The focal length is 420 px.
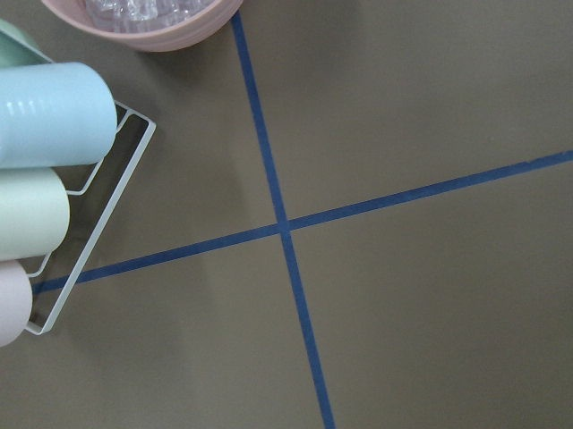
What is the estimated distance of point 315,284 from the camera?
1.271ft

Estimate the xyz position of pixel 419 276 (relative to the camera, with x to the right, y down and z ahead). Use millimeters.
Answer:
(122, 55, 383)

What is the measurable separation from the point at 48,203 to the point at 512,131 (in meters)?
0.394

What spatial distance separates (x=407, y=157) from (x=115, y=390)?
0.351 meters

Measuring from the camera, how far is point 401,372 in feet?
1.250

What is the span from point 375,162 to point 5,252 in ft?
0.999

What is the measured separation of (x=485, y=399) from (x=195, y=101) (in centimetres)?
38.5

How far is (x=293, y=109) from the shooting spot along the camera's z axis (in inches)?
15.52

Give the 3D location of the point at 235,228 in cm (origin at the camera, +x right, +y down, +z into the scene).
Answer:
(-4.9, 1.1, 39.3)

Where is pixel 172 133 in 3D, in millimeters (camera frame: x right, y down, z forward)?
(-110, -80, 399)

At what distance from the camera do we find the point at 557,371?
37.5 centimetres

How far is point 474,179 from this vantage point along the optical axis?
38.4 centimetres

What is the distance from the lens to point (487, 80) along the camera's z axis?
0.386 m

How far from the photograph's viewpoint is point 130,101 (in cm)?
40.2

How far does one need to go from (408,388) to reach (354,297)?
96mm

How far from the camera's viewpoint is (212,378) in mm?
389

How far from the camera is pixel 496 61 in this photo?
387mm

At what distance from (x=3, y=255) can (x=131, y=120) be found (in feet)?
0.556
